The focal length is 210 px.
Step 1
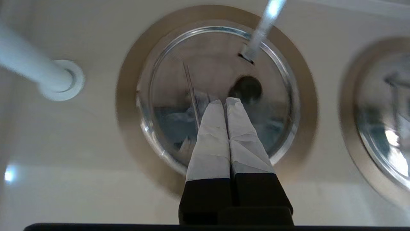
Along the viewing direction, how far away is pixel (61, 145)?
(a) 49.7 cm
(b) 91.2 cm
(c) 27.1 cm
(c)
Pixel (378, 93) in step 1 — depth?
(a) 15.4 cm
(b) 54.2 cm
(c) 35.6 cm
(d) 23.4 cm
(c)
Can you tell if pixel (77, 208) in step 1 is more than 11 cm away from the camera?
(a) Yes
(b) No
(a)
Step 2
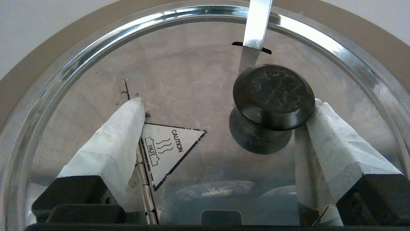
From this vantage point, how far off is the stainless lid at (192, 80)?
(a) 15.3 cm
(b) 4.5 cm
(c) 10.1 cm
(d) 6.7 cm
(a)
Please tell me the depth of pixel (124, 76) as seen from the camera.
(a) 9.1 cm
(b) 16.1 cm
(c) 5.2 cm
(b)
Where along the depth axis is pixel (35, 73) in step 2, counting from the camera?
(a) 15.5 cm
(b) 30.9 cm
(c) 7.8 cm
(a)
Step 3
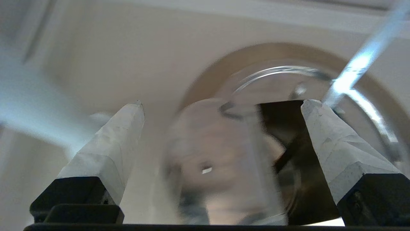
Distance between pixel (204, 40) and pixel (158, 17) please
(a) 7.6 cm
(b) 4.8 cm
(a)
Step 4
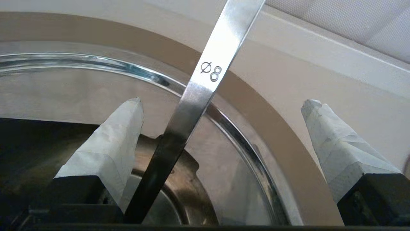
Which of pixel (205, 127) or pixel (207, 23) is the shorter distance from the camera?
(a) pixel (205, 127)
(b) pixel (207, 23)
(a)
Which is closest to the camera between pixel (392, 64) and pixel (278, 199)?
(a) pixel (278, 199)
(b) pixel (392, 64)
(a)
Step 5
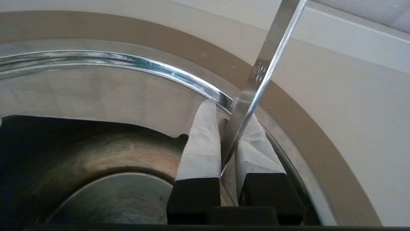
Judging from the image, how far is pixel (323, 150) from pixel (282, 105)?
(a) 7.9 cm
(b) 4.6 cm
(b)
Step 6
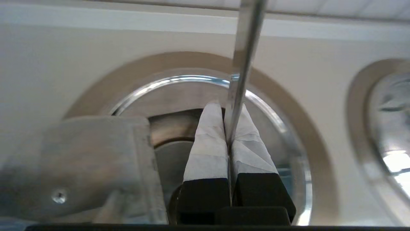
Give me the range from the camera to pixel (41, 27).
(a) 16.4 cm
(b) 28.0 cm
(b)
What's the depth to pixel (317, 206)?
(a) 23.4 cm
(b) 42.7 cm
(a)
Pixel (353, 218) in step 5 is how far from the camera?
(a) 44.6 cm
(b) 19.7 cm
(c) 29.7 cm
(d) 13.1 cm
(d)
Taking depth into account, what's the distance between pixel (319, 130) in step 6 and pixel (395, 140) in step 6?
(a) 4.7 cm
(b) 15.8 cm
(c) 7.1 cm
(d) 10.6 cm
(d)
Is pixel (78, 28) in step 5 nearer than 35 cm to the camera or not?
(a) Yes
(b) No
(a)
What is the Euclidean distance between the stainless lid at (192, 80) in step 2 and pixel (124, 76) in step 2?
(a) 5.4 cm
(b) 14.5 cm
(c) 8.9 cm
(a)
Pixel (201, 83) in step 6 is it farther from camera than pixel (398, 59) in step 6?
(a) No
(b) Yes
(a)
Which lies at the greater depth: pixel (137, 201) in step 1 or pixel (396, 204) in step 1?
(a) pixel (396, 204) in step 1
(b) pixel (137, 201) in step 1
(a)
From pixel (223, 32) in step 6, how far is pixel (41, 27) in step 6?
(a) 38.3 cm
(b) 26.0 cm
(b)
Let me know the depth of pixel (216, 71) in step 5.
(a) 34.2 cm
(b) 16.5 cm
(b)
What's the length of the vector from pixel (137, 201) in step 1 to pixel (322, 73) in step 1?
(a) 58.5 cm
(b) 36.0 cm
(b)
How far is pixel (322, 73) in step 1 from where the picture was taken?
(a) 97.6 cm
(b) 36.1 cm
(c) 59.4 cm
(b)
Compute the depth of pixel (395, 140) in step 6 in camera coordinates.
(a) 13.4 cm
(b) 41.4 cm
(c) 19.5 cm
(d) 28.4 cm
(d)
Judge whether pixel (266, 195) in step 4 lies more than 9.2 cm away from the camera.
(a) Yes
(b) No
(a)
